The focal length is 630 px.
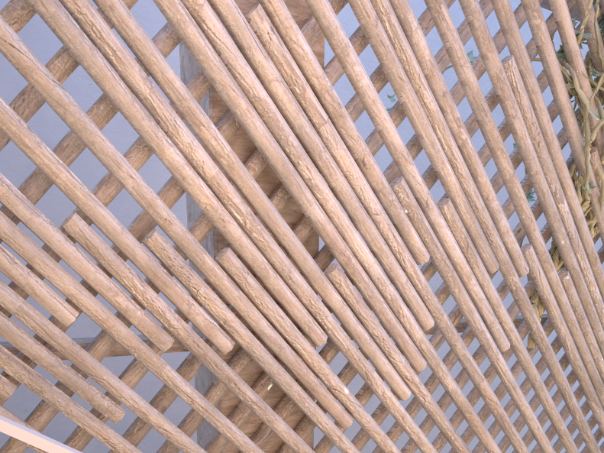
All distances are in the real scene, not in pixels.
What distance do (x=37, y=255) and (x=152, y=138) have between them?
0.27 metres

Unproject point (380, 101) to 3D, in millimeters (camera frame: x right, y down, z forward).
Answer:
(157, -225, 1436)

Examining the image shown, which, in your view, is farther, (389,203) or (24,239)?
(389,203)

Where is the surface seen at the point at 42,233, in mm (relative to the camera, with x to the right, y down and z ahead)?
(-403, 16, 1079)

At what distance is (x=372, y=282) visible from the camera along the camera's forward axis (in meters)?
1.46

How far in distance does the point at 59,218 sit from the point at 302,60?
61.7 inches

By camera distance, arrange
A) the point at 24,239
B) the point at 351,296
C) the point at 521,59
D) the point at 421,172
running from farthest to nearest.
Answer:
1. the point at 421,172
2. the point at 521,59
3. the point at 351,296
4. the point at 24,239

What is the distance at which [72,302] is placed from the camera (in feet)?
3.63

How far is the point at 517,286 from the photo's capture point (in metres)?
1.69

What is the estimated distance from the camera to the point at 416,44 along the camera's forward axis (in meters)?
1.48

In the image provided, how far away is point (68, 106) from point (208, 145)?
0.76 feet

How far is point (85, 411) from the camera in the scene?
110 centimetres

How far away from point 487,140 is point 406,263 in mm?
352

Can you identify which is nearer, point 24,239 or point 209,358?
point 24,239

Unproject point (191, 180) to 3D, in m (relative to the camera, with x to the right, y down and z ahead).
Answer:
(-0.19, -0.07, 1.21)

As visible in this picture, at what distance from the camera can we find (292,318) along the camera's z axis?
4.40 ft

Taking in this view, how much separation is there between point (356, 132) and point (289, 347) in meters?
0.43

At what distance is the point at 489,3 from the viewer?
167 centimetres

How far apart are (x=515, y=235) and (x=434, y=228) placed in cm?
35

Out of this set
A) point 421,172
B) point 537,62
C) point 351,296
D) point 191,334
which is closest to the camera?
point 191,334

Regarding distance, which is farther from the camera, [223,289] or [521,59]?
[521,59]

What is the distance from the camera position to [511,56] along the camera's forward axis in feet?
5.36

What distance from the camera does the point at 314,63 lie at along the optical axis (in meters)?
1.35
